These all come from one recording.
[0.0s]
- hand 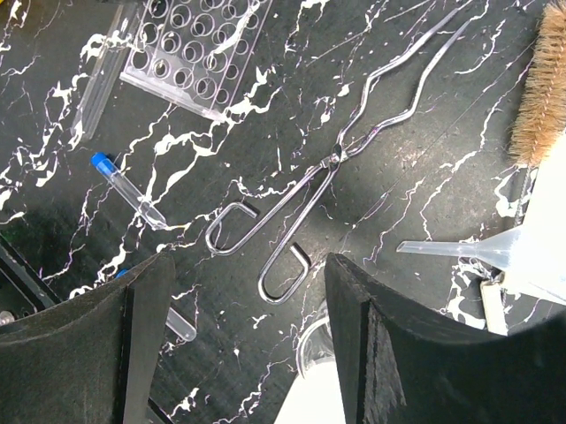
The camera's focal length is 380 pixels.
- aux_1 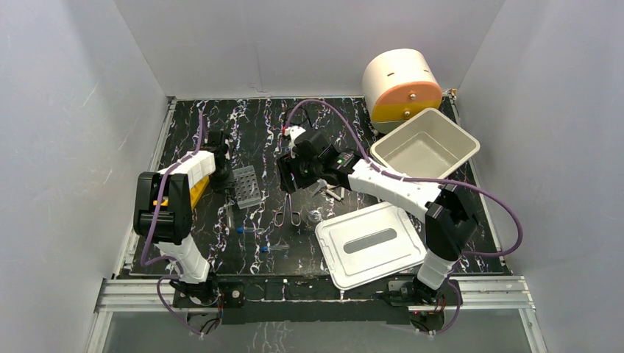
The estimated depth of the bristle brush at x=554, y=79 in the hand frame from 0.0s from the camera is 223 mm.
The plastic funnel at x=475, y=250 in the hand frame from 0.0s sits 242 mm from the camera.
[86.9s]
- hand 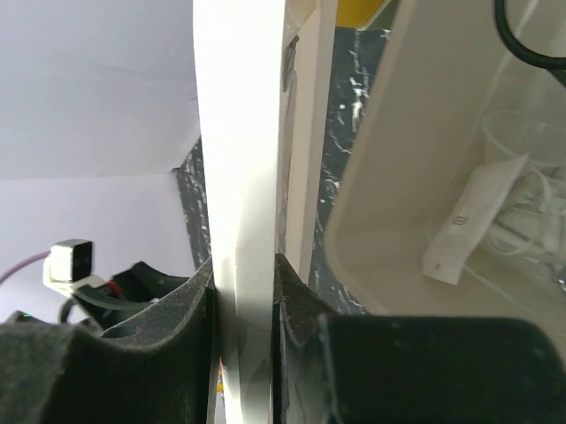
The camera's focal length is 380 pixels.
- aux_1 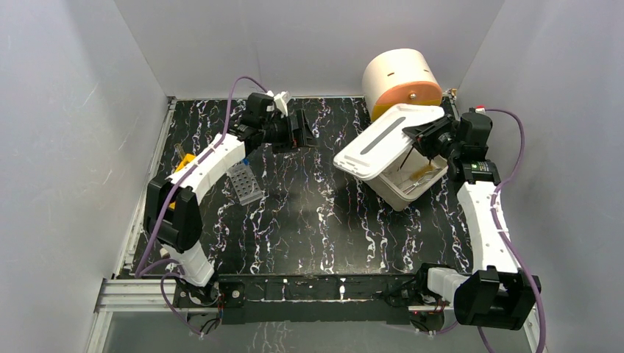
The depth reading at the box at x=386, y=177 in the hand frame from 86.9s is 286 mm.
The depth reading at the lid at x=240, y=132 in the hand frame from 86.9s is 79 mm.
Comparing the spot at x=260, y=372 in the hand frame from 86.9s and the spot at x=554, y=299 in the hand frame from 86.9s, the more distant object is the spot at x=554, y=299 in the hand frame from 86.9s.
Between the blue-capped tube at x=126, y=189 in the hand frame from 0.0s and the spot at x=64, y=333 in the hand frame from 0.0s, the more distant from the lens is the blue-capped tube at x=126, y=189 in the hand frame from 0.0s.
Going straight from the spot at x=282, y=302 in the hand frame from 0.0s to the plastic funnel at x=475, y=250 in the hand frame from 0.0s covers 139 mm.
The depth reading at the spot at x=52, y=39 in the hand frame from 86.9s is 538 mm.
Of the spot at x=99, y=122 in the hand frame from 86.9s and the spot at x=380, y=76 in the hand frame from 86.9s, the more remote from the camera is the spot at x=99, y=122 in the hand frame from 86.9s.
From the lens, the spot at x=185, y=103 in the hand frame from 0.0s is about 292 mm away.
